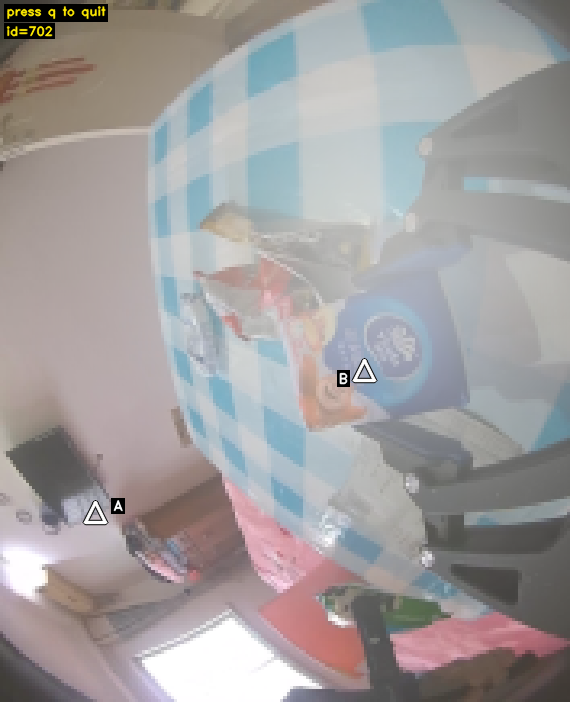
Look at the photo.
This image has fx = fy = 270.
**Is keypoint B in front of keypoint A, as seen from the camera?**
yes

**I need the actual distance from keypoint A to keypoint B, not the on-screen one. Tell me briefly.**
Best guess: 202.5 centimeters.

